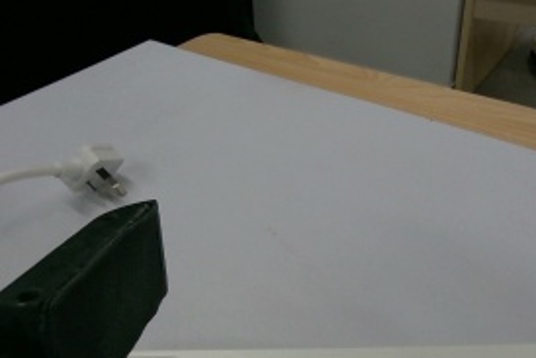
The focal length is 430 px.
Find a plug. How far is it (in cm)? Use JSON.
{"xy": [90, 167], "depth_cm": 29.2}
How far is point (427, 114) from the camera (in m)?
0.408
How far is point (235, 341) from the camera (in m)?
0.219
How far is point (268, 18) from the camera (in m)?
1.741
